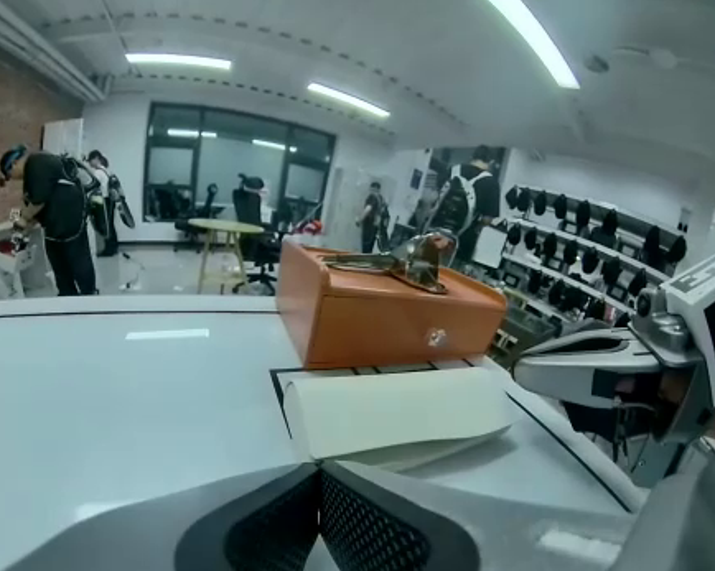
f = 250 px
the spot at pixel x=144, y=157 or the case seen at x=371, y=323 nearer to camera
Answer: The case seen at x=371, y=323
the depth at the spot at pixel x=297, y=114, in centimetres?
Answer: 436.7 cm
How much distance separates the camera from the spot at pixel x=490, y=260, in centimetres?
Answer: 262.4 cm
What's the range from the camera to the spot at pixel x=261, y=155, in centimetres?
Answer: 436.5 cm
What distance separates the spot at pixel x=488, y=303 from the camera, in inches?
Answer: 10.9 in
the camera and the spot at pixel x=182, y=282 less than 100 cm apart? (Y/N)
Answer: N
